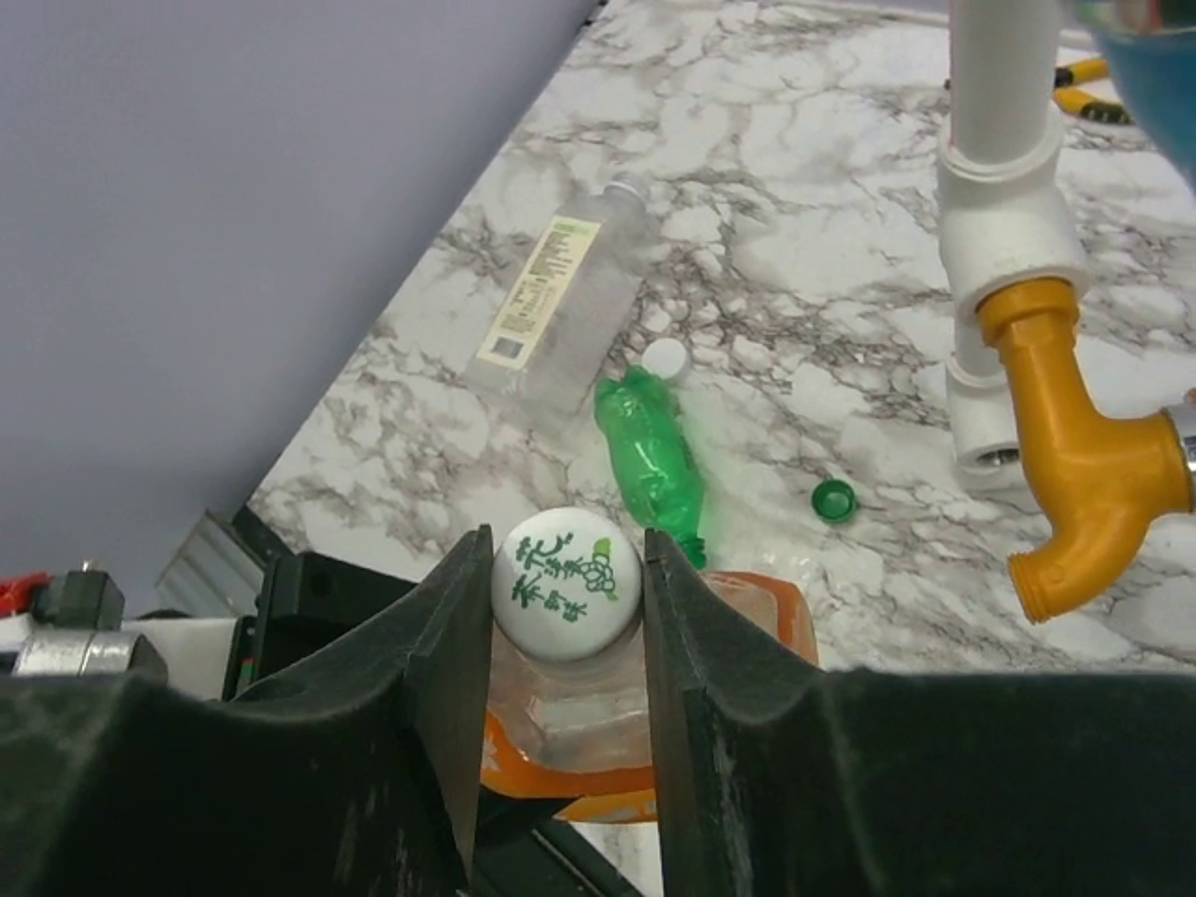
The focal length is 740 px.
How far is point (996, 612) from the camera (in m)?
0.457
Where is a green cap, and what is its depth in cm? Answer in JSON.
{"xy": [832, 499], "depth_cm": 51.1}
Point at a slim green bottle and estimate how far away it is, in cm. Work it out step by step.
Position in the image: (658, 477)
Opposite edges: (619, 484), (691, 459)
Apparent size = √((691 − 619)² + (484 − 459)²) = 76 px
True size ≈ 5.6 cm
Depth = focal length × true size ÷ apparent size = 740 × 5.6 ÷ 76 = 54.5 cm
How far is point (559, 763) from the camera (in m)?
0.173
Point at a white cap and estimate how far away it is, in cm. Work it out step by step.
Position in the image: (567, 578)
Opposite edges: (567, 509), (567, 660)
Apparent size = 660 − 509 = 151 px
True size ≈ 2.8 cm
Depth = focal length × true size ÷ apparent size = 740 × 2.8 ÷ 151 = 13.7 cm
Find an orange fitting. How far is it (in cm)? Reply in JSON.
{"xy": [1103, 475], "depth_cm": 19.4}
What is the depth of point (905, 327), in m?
0.545
